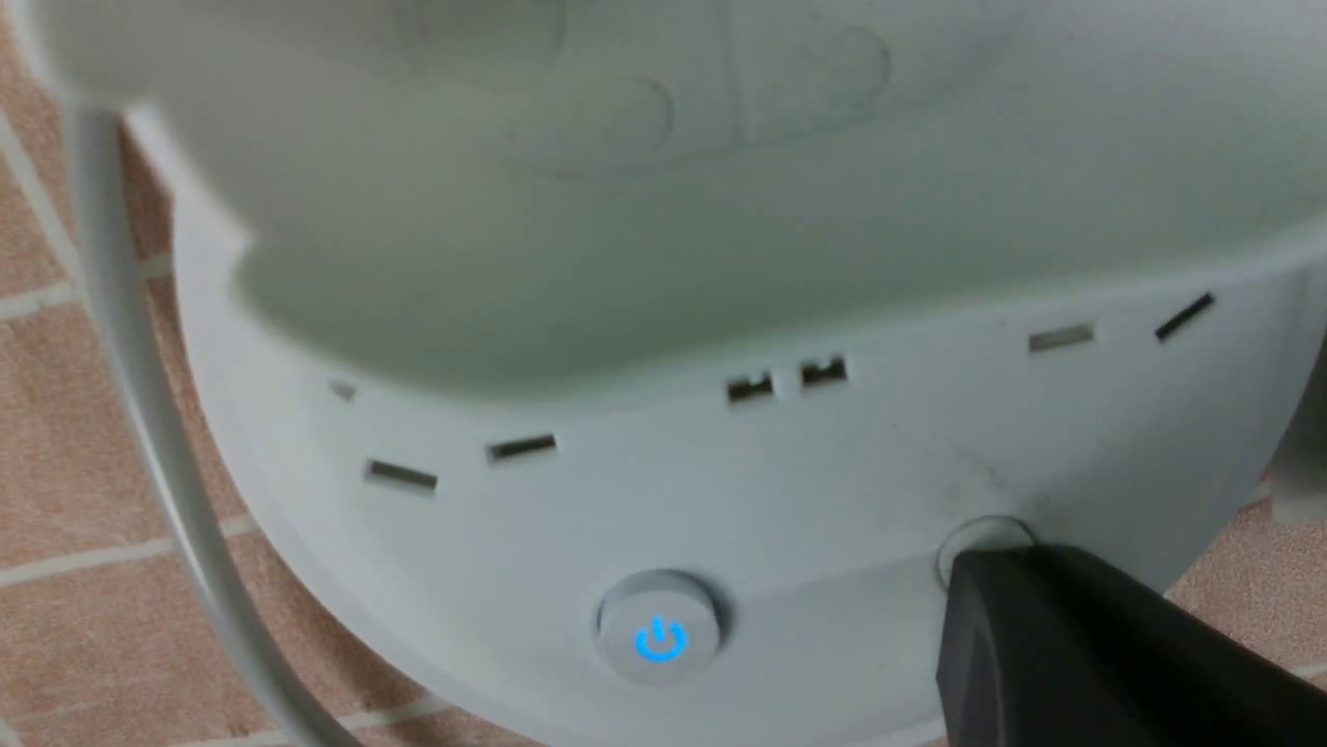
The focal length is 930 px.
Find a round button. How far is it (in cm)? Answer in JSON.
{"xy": [656, 610], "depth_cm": 11.7}
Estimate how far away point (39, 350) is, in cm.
13.3
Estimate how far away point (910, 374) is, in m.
0.111
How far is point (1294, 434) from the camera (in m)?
0.142
